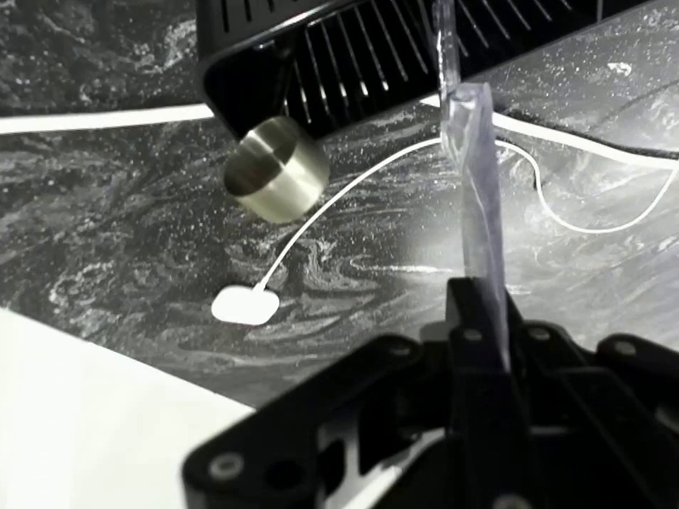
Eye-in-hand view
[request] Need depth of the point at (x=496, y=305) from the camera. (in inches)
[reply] Approx. 5.5 in
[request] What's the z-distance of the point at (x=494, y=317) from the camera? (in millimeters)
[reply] Approx. 138 mm
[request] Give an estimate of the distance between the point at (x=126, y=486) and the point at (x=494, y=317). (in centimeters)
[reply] Approx. 56.6 cm
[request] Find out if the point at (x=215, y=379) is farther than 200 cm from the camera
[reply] No
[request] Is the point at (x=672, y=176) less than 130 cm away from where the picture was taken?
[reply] Yes
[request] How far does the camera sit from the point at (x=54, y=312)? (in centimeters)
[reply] Approx. 53.4 cm
